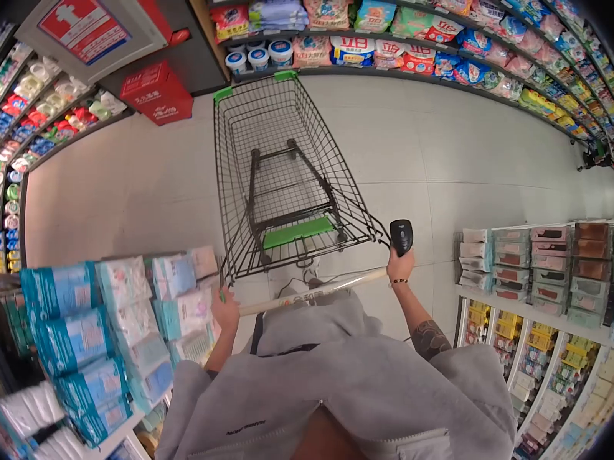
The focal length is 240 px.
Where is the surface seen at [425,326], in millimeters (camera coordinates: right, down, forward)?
(264, 212, 448)

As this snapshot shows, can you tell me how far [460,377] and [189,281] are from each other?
3.031ft

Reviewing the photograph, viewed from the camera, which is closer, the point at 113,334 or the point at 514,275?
the point at 113,334

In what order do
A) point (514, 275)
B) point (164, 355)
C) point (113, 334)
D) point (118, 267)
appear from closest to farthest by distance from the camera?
point (113, 334) → point (118, 267) → point (164, 355) → point (514, 275)

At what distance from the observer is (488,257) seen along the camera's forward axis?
3.806 ft

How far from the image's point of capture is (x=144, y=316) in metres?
0.563

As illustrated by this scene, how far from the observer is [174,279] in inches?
29.72

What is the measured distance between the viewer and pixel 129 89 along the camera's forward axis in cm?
101.2

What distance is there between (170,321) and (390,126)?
1988 millimetres

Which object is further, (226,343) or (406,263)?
(406,263)

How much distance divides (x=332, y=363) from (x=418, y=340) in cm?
22.8

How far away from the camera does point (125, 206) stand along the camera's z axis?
5.212 ft

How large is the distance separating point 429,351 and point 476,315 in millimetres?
1445

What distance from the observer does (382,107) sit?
175.9cm

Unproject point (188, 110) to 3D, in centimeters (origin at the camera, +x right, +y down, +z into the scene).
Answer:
(-91.8, -94.7, 152.2)

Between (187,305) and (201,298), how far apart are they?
10.8cm

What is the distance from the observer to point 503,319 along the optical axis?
1.077 metres

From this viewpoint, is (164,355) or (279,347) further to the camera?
(164,355)

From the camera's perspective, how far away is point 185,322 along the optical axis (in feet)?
2.472

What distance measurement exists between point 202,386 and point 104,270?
0.435 metres

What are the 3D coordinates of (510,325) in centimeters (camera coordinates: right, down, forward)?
(131.4, 59.8, 99.7)

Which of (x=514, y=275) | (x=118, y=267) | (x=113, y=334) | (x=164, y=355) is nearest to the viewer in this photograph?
(x=113, y=334)

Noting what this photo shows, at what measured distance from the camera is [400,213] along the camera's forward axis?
172.8cm
